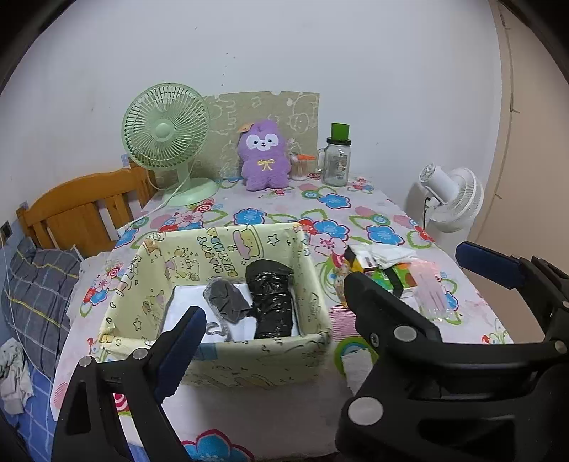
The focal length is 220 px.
**Question:** Would you say the point at 250,101 or the point at 238,259 is farther from the camera?
**Answer:** The point at 250,101

**Question:** How far is the point at 325,211 from where the picture was taken, in centimetres? Roughly is fine. Say it as you would aloud.
**Answer:** Forty-nine centimetres

**Question:** How far does the point at 177,200 lie from the point of view of this shot, in centimetres? Roughly is fine. Say it as you would aloud.
**Answer:** Fifty-two centimetres

**Question:** I'd like to know the distance between the point at 238,259 and the point at 330,218. (in centimetres) Roughly is fine. Say it as you would aloud.
**Answer:** Twenty-six centimetres

**Question:** Depth reading at the point at 216,180, in centimetres? Roughly is fine. Say it as you would aloud.
**Answer:** Sixty-eight centimetres

**Question:** Work out how far the point at 330,218 is from the camera's viewpoint. (in centimetres) Roughly is fine. Say it as you would aloud.
**Answer:** Forty-six centimetres

**Question:** What is the distance between the camera and the point at 239,254, in centimetres? Roughly is fine. Say it as you would aloud.
**Answer:** Twenty-six centimetres

